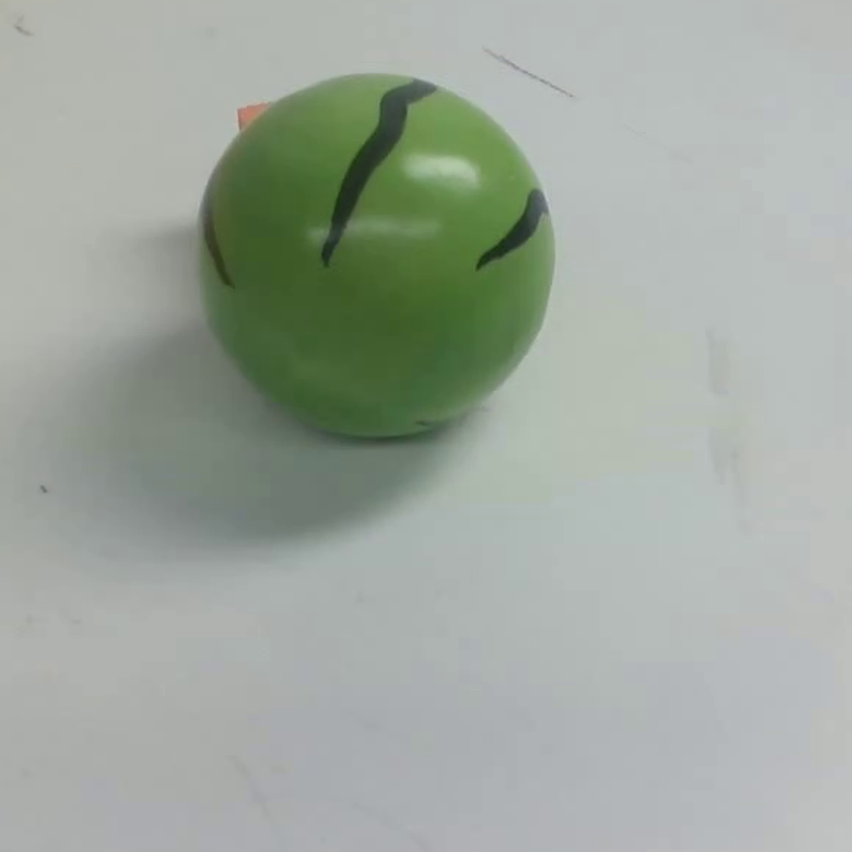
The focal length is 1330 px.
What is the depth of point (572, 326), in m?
0.330
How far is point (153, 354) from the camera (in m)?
0.320
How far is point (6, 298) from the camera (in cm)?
33.4
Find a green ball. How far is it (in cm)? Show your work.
Position in the image: (376, 210)
Edge pixels: (377, 75), (377, 437)
Apparent size = 437 - 75 = 362 px
Real size: about 7.4 cm
Depth = focal length * real size / apparent size = 1330 * 7.4 / 362 = 27.2 cm
